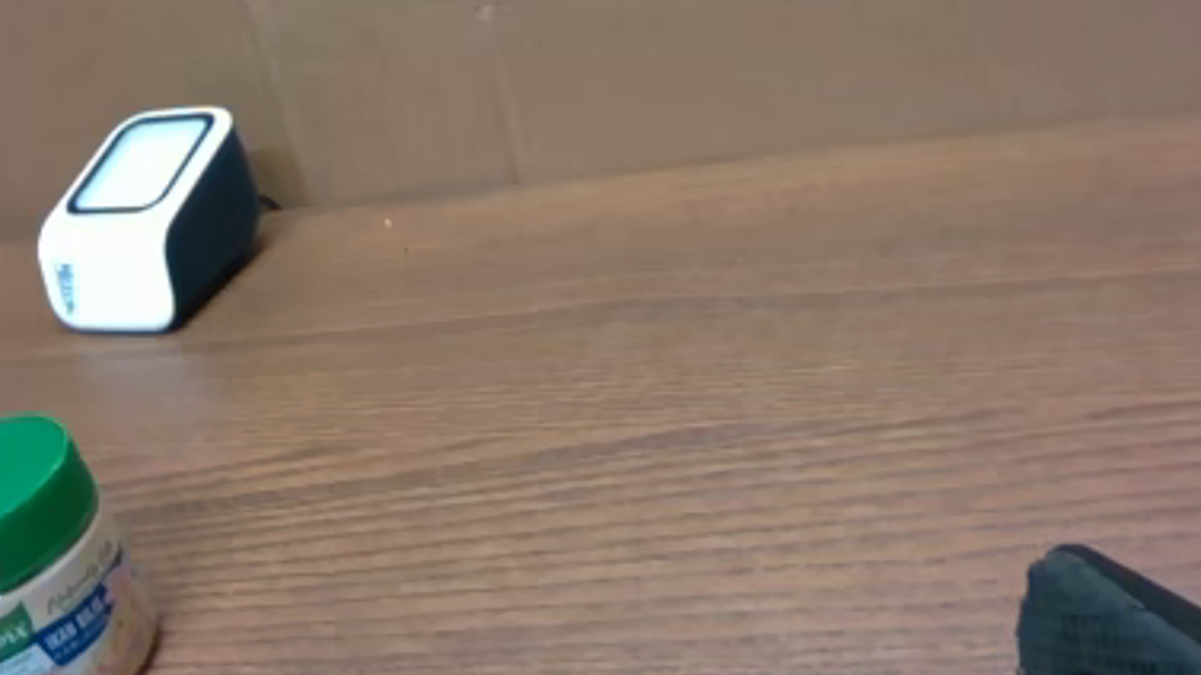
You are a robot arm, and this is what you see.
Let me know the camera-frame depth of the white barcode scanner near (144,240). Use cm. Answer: about 55.2cm
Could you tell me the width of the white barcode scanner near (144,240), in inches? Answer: about 4.6in
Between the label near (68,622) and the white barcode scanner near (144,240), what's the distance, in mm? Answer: about 267mm
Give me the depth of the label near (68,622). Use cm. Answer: about 31.8cm
